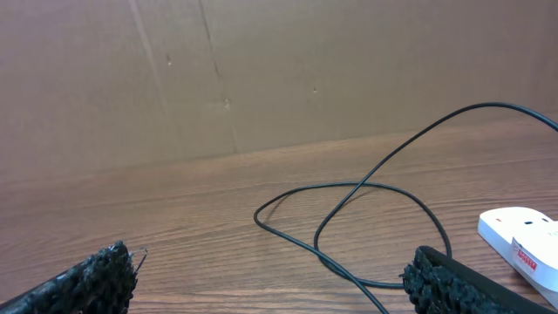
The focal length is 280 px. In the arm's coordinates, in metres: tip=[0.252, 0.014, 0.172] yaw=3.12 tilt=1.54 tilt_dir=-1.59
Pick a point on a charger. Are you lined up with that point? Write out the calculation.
Charger: at (357, 184)
Going straight down, the gripper lands: below the picture
Error right in the picture ≈ 0.093 m
Error up in the picture ≈ 0.304 m
Picture right, in the arm's axes = (cos(yaw), sin(yaw)) = (cos(3.12), sin(3.12)) = (-1.000, 0.022)
Picture up, in the arm's axes = (-sin(yaw), cos(yaw)) = (-0.022, -1.000)
Move = error right × picture right + error up × picture up = 0.093 × (-1.000, 0.022) + 0.304 × (-0.022, -1.000) = (-0.100, -0.302) m
New position = tip + move = (0.252, 0.014) + (-0.100, -0.302) = (0.152, -0.288) m
Length of the move = √((-0.100)² + (-0.302)²) = 0.318 m
Lined up (within 0.02 m)? 0.318 ≥ 0.02, so no
